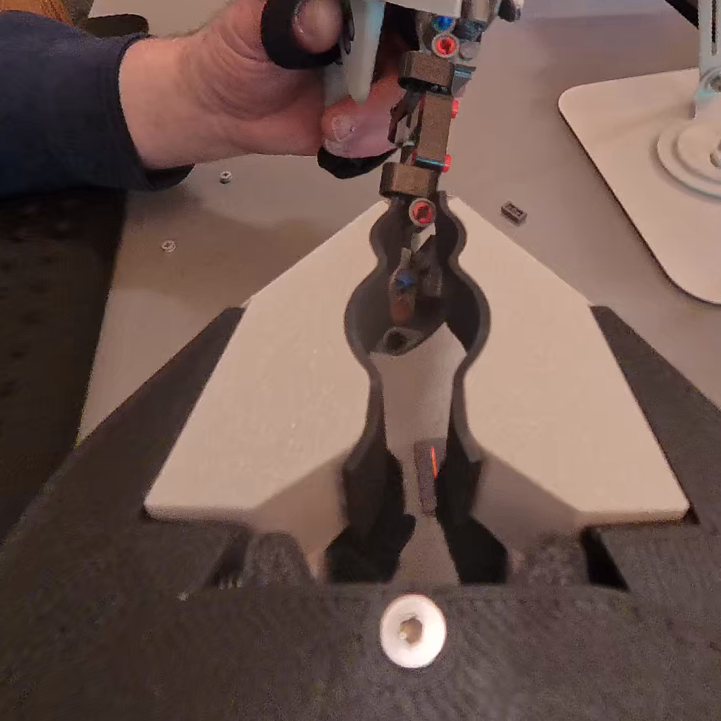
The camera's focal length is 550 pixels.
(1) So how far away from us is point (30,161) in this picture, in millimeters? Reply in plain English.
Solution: Point (30,161) lies at roughly 339 mm from the camera.
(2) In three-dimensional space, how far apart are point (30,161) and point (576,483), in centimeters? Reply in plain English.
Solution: Straight-line distance, point (30,161) to point (576,483): 37.9 cm.
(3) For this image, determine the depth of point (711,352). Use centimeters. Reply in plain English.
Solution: From the viewpoint of this photo, point (711,352) is 27.5 cm away.
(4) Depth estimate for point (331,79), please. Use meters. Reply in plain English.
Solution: From the lens, point (331,79) is about 0.236 m away.
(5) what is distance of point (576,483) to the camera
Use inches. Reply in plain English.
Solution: From where the picture was taken, point (576,483) is about 2.7 in away.
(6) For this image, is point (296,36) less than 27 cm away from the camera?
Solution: yes
